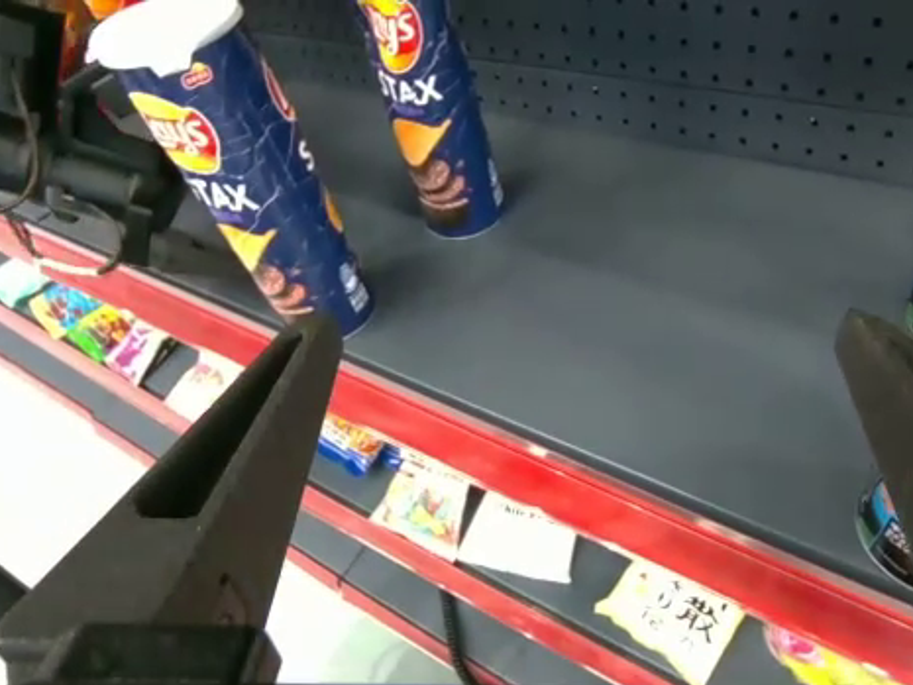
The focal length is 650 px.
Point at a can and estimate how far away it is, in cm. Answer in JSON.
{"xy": [409, 32], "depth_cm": 36.8}
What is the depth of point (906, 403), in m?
0.10
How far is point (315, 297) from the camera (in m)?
0.39
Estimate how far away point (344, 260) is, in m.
0.40
